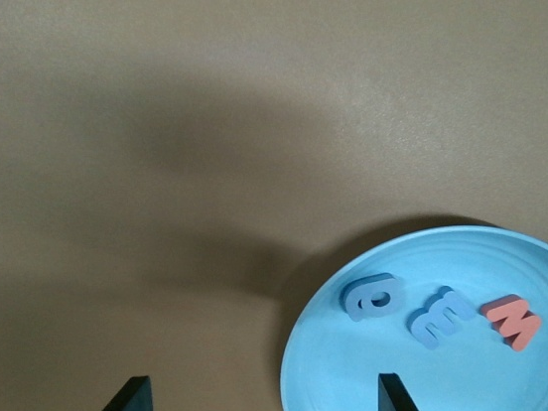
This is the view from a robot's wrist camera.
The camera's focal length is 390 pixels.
> To get the small pink foam letter at (x=510, y=315) out of the picture by the shortest sideways route, do I slide it right or left?
A: right
B: left
A: right
> Compared with the spot now at the image centre, does the blue plate at (x=541, y=394) slip out of the picture earlier or later when the camera turns right?
A: earlier
B: later
B: later
